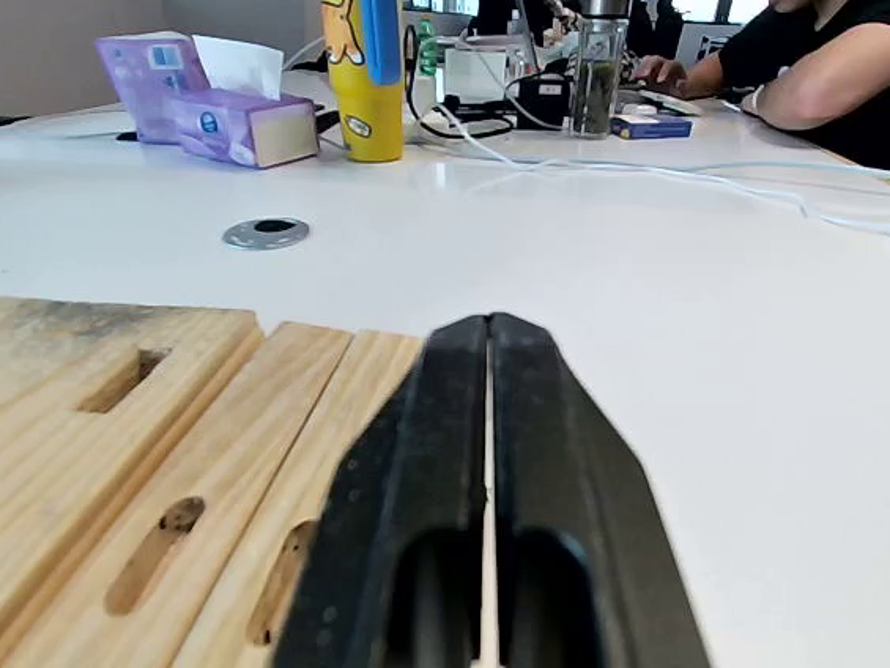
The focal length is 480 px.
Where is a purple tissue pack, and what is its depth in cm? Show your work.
Position in the image: (155, 68)
Edges: (120, 98), (199, 63)
Apparent size = √((199 - 120)² + (98 - 63)²) = 86 px
Actual size ≈ 10.4 cm
Distance from the camera = focal length · actual size / apparent size = 480 · 10.4 / 86 = 58.0 cm
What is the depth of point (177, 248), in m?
0.32
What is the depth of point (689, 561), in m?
0.14
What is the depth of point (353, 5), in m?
0.46
